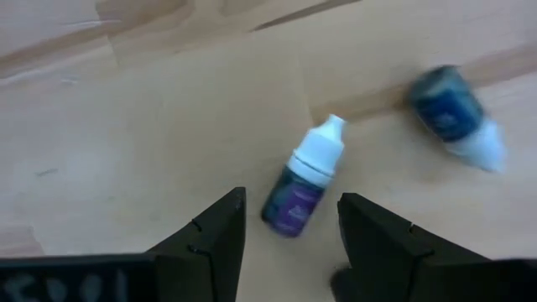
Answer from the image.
Prompt: distance gripper fingertips→the small food coloring bottle located at (295, 195)? In mm, please. Reply in plain English.
Response: Around 9 mm, I'd say.

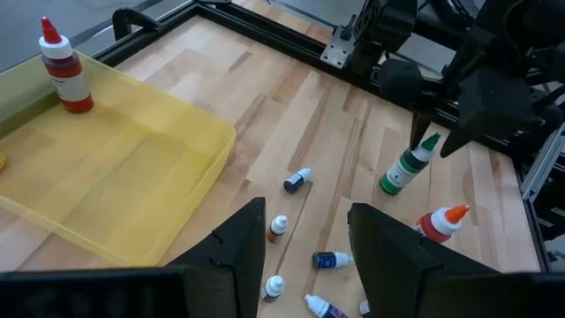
Prompt: distance gripper fingertips→the translucent yellow tray located at (105, 177)? In mm, please. Reply in plain English.
Response: Around 318 mm, I'd say.

